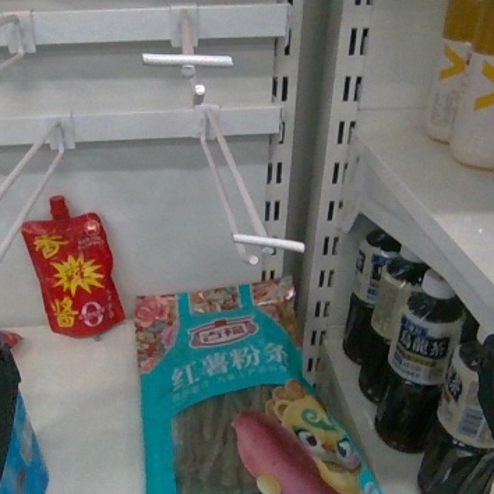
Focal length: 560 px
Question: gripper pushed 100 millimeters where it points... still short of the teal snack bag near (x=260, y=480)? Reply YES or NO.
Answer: YES

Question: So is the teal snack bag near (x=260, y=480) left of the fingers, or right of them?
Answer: Right.

